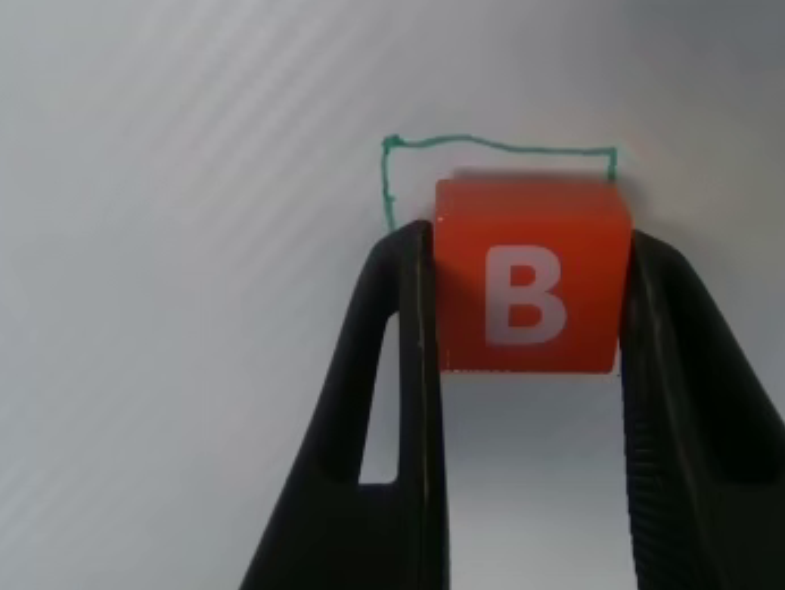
**How wide should I open the fingers to get around the block in cm?**
3 cm.

